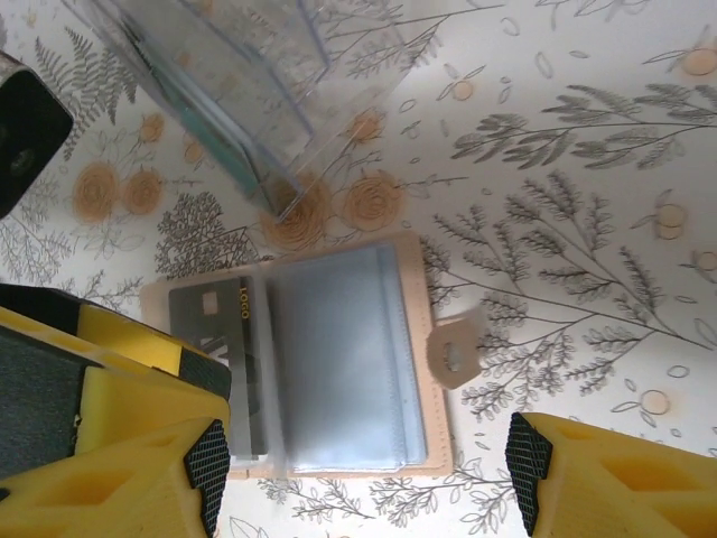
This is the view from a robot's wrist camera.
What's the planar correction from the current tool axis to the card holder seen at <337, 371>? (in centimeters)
1.1 centimeters left, 5.0 centimeters down

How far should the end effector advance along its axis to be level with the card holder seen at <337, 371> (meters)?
0.086 meters

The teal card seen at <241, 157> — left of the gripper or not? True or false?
true

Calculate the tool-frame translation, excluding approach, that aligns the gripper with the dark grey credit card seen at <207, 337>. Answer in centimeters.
7.8 centimeters left, 5.3 centimeters down

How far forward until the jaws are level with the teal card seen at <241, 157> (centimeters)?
11.4 centimeters

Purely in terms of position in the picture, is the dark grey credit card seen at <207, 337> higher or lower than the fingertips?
higher

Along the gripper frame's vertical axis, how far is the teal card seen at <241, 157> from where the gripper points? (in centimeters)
3.7 centimeters up

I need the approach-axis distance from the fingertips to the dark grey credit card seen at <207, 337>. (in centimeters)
11.6 centimeters

